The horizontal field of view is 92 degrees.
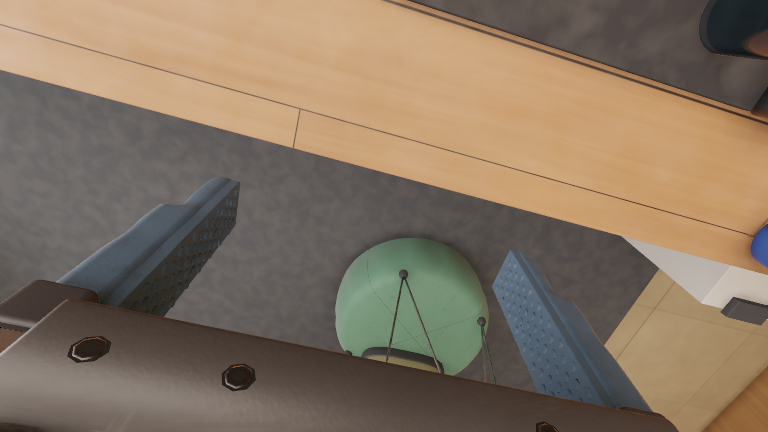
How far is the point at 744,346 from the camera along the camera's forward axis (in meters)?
1.540

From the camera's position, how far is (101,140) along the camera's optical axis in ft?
3.799

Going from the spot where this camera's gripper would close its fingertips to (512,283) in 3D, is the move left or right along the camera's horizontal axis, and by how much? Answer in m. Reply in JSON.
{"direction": "right", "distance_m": 0.054}

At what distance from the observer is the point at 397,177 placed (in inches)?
47.64

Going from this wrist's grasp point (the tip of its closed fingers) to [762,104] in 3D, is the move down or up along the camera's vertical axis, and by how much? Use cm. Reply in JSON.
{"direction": "up", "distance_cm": 12.1}

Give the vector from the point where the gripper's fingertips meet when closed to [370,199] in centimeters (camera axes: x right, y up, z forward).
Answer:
(-4.2, 6.4, 109.2)

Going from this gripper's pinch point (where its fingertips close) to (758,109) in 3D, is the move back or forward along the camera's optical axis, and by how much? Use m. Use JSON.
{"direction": "forward", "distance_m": 0.226}

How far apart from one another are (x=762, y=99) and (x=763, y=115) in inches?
0.64

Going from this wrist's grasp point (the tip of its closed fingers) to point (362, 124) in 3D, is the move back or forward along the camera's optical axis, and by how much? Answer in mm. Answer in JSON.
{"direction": "forward", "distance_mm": 247}

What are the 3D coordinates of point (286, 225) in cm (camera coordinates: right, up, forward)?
(-33.8, -3.3, 128.7)

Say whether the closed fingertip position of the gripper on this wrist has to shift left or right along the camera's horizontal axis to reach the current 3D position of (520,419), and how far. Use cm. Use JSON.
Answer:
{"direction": "right", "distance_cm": 2.6}

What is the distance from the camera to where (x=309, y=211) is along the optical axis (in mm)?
1264

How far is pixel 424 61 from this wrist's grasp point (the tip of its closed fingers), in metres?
0.277

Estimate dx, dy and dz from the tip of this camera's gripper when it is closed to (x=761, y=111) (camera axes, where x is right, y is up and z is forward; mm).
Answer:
(386, 115, 223)

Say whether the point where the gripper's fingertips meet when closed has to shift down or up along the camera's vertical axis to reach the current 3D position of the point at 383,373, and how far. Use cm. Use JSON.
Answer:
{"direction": "down", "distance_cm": 1.8}

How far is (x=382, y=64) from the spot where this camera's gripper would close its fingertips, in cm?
27.3

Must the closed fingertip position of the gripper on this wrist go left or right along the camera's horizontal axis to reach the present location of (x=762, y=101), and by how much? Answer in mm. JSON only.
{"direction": "right", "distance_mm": 386}

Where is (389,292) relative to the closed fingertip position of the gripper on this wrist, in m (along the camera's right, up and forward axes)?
(0.021, -0.227, 0.990)
